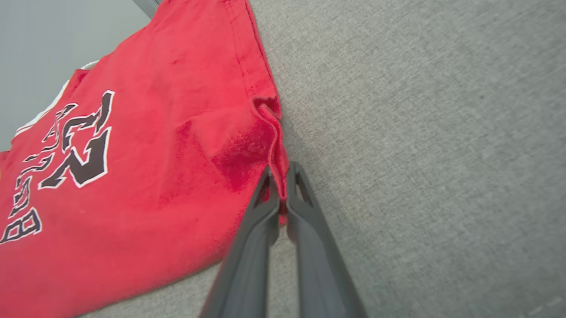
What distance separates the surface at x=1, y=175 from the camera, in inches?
I'd say 11.0 inches.
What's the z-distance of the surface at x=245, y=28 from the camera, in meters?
Depth: 0.170 meters.
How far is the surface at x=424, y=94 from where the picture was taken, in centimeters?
That's 10.4 centimeters.
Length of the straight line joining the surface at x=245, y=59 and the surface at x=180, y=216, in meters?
The distance is about 0.099 meters.
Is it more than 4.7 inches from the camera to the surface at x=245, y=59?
Yes
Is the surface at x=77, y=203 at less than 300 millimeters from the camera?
Yes
